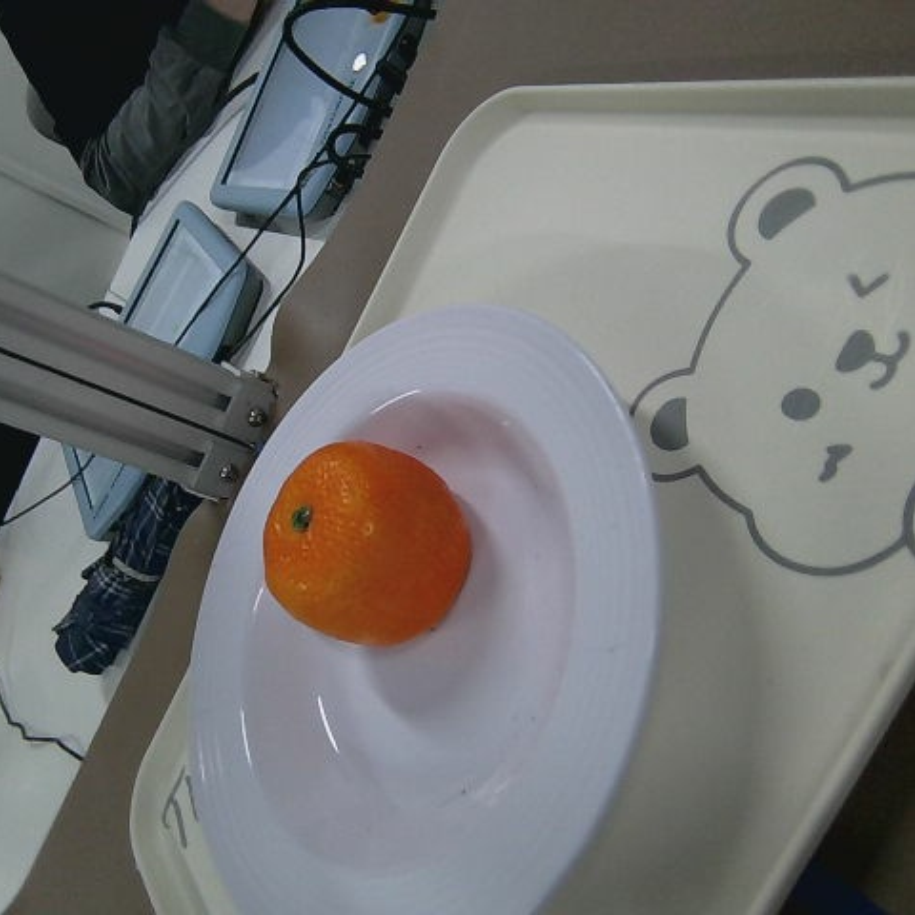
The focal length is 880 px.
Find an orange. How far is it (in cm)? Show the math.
Pixel: (365, 542)
Endpoints: (277, 500), (458, 590)
Apparent size = √((458 - 277)² + (590 - 500)²) = 202 px
True size ≈ 7.2 cm
Depth = focal length · true size / apparent size = 880 · 7.2 / 202 = 31.4 cm
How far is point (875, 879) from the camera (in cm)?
19.0
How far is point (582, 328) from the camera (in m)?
0.310
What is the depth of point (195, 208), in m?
0.873
